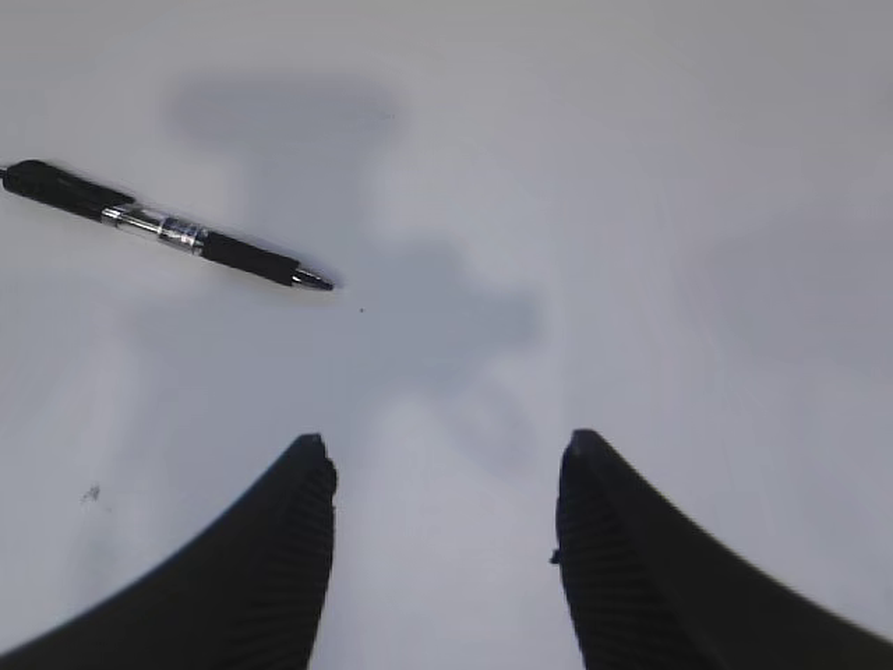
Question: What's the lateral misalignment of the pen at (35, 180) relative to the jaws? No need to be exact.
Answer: left 16 cm

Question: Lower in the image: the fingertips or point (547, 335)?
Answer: the fingertips

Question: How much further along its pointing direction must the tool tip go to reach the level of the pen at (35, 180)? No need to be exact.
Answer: approximately 18 cm

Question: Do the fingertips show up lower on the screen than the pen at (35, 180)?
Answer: yes

